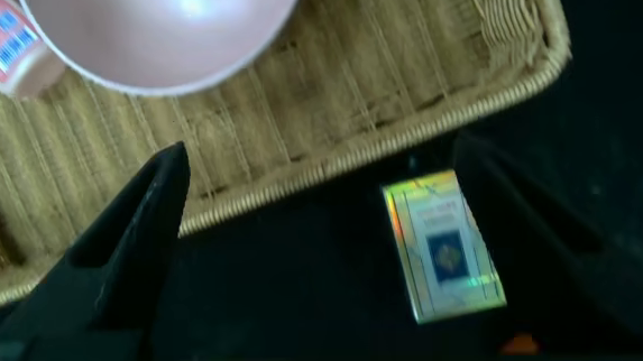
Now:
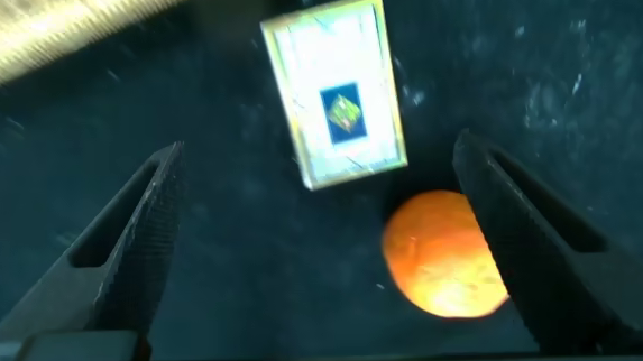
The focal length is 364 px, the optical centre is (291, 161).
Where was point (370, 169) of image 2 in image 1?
[473, 307]
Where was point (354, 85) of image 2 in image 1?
[456, 232]
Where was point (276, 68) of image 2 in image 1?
[391, 219]
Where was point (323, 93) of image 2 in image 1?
[429, 239]
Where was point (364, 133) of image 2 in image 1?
[466, 274]
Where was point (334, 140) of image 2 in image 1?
[440, 279]
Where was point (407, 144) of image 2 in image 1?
[504, 283]
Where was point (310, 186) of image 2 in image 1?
[417, 319]
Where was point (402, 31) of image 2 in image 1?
hidden
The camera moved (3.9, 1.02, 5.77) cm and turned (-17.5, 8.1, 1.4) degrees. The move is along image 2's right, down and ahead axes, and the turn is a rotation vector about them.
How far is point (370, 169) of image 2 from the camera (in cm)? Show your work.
Same point in image 1: (473, 307)
Lens distortion: small
With the camera's turn undone = (473, 307) rotated by (17.5, -8.1, -1.4) degrees = (405, 181)
Parallax in x = 405 − 370 = 35 px
Pixels from centre = 405 − 291 = 114 px
Depth = (focal length × move right − pixels from centre × move ahead) ÷ parallax = (364 × 3.9 − 114 × 5.77) ÷ 35 = (1419.6 − 657.78) ÷ 35 = 761.82 ÷ 35 = 21.8 cm
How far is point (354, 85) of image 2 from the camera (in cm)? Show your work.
Same point in image 1: (456, 232)
Lens distortion: small
With the camera's turn undone = (456, 232) rotated by (17.5, -8.1, -1.4) degrees = (396, 116)
Parallax in x = 396 − 354 = 42 px
Pixels from centre = 396 − 291 = 105 px
Depth = (focal length × move right − pixels from centre × move ahead) ÷ parallax = (364 × 3.9 − 105 × 5.77) ÷ 42 = (1419.6 − 605.85) ÷ 42 = 813.75 ÷ 42 = 19.4 cm
